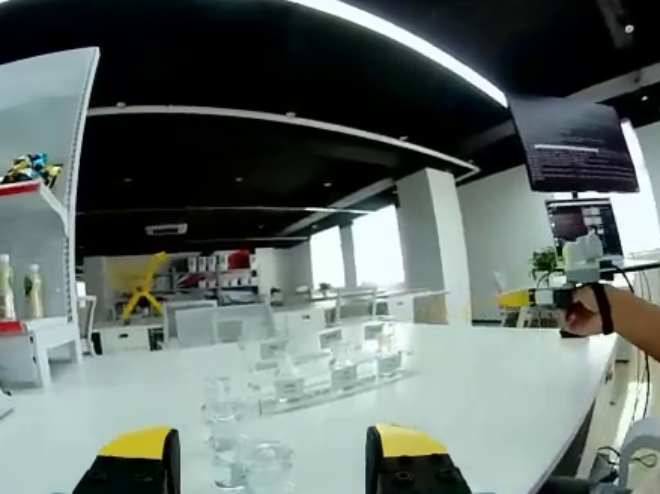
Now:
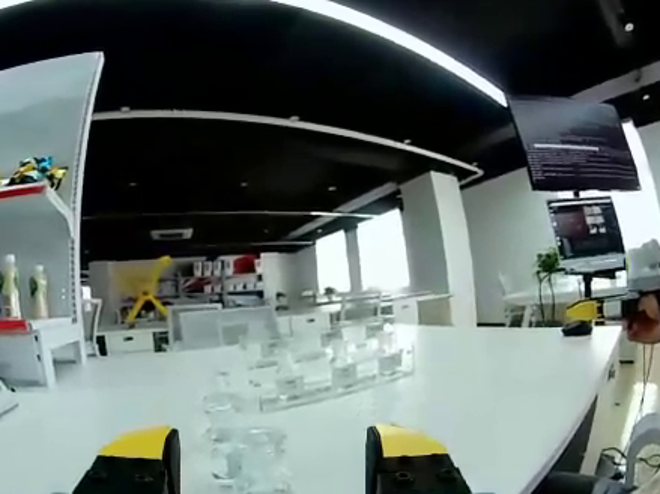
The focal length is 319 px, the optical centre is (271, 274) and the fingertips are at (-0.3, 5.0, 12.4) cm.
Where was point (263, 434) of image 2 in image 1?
[270, 448]
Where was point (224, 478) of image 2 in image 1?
[227, 486]
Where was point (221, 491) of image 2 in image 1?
out of view
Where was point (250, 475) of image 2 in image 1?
[256, 490]
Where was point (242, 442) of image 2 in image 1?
[249, 457]
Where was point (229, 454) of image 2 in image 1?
[232, 464]
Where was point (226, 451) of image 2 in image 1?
[229, 460]
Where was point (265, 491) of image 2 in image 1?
out of view
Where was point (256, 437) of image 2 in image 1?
[263, 452]
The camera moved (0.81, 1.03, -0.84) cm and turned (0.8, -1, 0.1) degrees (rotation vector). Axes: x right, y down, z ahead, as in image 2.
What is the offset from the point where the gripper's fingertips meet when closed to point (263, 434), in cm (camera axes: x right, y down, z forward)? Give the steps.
In image 1: (270, 448)
Lens distortion: too large to triangulate
Depth ≈ 20.7 cm
Right of the camera ≈ -0.6 cm
Down from the camera ≈ 11.4 cm
From the fingertips = (right, down, depth) - fingertips = (-0.6, 11.4, 20.7) - (-0.3, 5.0, 12.4) = (-0.3, 6.4, 8.3) cm
Between the fingers? no
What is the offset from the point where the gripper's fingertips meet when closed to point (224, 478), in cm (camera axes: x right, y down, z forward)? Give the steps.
In image 1: (227, 486)
Lens distortion: too large to triangulate
Depth ≈ 27.2 cm
Right of the camera ≈ -4.7 cm
Down from the camera ≈ 20.5 cm
From the fingertips = (right, down, depth) - fingertips = (-4.7, 20.5, 27.2) - (-0.3, 5.0, 12.4) = (-4.4, 15.5, 14.8) cm
Between the fingers? no
